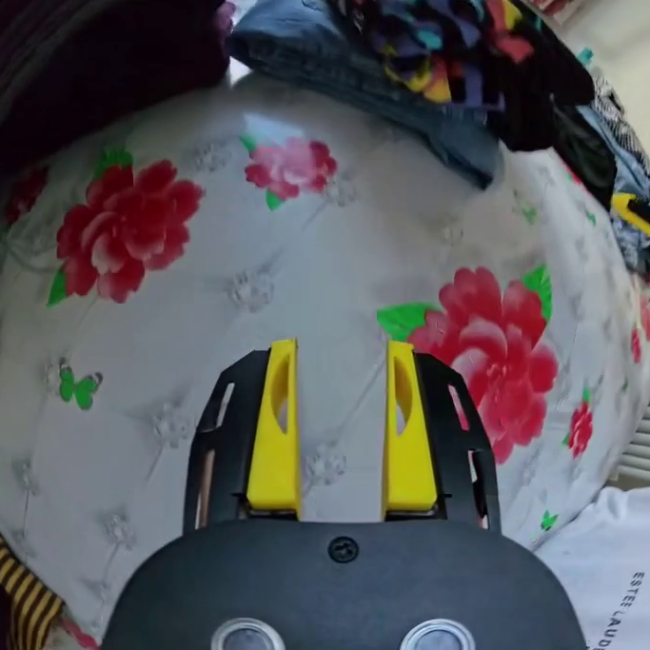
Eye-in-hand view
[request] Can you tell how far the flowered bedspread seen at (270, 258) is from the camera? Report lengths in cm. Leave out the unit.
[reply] 19.5
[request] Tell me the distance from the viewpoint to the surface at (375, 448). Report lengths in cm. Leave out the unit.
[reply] 18.4
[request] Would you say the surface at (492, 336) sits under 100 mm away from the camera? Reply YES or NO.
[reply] NO.
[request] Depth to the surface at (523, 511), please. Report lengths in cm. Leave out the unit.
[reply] 19.2
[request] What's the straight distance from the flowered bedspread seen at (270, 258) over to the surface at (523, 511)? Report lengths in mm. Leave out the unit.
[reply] 356
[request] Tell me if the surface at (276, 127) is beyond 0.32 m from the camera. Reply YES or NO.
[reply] NO.
